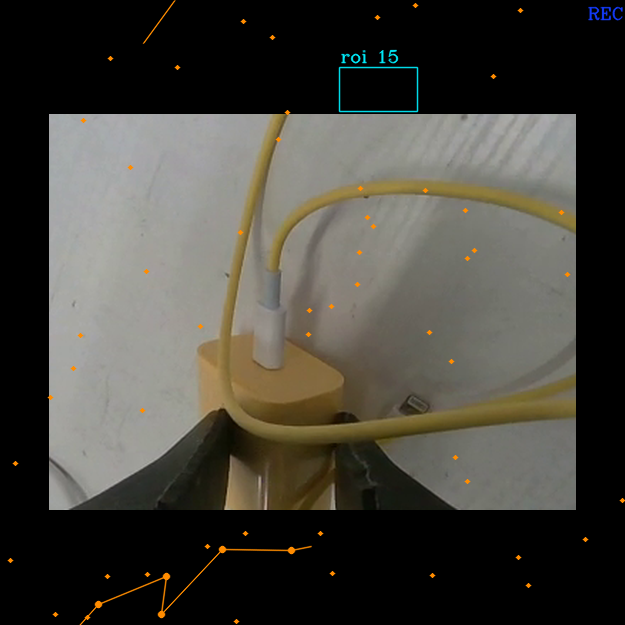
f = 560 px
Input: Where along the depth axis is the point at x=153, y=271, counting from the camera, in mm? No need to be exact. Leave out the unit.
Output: 183
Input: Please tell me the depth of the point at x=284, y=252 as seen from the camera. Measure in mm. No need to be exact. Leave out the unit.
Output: 161
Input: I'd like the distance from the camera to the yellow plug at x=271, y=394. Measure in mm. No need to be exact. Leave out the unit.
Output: 141
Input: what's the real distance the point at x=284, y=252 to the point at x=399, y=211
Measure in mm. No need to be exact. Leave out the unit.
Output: 36
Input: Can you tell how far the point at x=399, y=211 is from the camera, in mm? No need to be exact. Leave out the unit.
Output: 144
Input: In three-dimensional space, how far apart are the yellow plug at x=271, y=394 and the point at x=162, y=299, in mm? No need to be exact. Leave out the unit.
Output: 64
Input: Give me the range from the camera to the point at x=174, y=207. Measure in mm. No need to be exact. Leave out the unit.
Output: 173
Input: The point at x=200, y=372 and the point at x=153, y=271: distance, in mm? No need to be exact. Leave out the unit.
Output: 41
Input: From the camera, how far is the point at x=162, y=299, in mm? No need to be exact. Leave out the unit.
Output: 185
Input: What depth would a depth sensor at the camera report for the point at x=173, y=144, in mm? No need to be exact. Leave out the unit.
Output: 167
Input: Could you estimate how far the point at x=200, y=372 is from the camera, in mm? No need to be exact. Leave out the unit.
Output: 163
